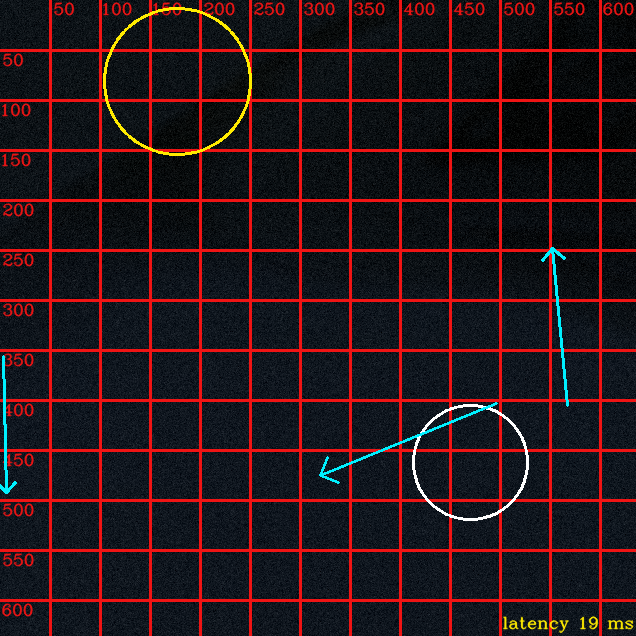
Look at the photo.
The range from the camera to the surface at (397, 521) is 154 millimeters.
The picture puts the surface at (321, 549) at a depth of 153 millimeters.
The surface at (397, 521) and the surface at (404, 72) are 69 millimeters apart.
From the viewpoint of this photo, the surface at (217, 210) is 143 millimeters away.
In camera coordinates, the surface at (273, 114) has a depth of 125 millimeters.
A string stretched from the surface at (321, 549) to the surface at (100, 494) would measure 19 millimeters.
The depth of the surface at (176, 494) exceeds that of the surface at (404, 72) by 41 millimeters.
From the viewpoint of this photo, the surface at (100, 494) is 147 millimeters away.
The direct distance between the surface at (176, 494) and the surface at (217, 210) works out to 37 millimeters.
